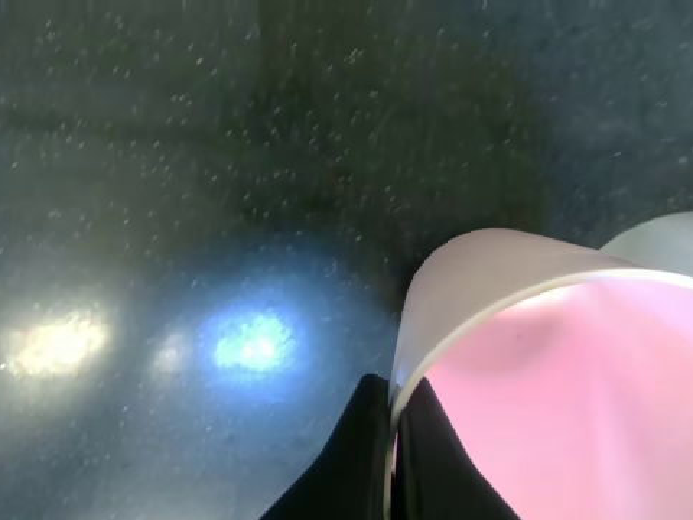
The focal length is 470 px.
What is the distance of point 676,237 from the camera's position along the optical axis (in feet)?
0.624

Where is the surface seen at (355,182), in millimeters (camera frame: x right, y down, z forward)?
(3, -24, 147)

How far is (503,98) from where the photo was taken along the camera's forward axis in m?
0.153

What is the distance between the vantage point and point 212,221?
139 mm

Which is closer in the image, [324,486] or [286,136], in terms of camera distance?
[324,486]

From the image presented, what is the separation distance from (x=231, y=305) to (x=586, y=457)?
109mm

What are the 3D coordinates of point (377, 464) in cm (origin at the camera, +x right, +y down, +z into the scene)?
(0.5, 3.0, 6.7)

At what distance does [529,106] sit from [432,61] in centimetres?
3.9

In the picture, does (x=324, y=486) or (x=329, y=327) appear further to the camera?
(x=329, y=327)

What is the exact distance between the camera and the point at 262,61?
0.131 m

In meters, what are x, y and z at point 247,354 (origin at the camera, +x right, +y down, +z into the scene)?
(-0.032, 0.031, 0.152)

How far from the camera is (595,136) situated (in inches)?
6.55

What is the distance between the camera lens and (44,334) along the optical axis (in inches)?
5.29

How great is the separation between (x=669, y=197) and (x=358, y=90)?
0.451 feet

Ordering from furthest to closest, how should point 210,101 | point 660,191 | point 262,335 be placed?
point 660,191 > point 262,335 > point 210,101

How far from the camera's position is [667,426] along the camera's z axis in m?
0.105

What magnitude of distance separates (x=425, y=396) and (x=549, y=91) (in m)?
0.123

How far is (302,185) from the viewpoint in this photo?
14.3 centimetres

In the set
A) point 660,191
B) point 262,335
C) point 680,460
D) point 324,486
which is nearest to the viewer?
point 324,486

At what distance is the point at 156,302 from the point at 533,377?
0.116 meters

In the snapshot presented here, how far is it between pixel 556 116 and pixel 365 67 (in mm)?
71

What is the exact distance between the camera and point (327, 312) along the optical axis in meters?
0.156

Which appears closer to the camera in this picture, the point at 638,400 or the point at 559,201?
the point at 638,400
